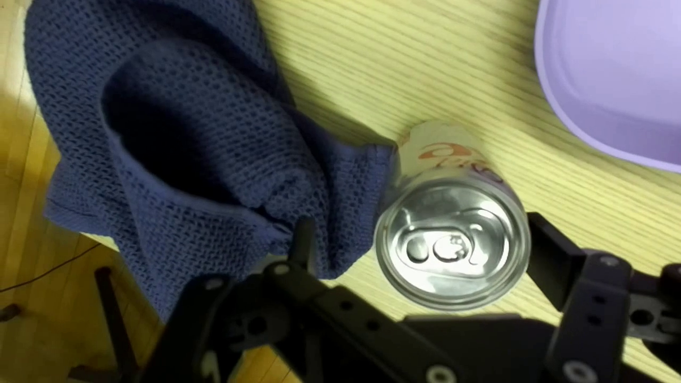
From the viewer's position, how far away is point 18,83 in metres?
1.079

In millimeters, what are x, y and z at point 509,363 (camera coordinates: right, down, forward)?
(36, 37, 84)

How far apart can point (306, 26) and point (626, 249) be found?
0.222m

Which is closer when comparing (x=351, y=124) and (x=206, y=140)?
(x=206, y=140)

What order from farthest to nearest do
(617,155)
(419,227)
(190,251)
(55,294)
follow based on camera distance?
(55,294), (190,251), (617,155), (419,227)

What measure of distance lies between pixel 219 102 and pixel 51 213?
192 mm

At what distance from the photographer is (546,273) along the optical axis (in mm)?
140

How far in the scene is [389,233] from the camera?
0.145 metres

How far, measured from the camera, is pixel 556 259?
134 mm

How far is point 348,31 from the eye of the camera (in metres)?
0.215

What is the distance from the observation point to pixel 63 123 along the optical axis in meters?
0.221

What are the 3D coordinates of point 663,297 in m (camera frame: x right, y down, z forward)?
(0.091, 0.030, 0.111)

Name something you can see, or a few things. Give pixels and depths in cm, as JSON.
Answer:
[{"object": "round silver metal can", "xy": [453, 244], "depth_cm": 14.2}]

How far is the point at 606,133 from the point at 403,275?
130 millimetres

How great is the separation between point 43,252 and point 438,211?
152.5cm

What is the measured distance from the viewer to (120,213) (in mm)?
245

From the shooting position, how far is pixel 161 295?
229 millimetres
